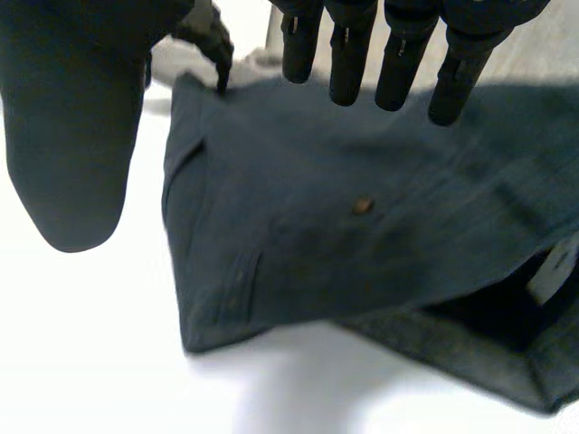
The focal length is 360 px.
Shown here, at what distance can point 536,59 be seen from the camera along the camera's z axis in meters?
0.602

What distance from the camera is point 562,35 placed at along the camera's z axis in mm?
573
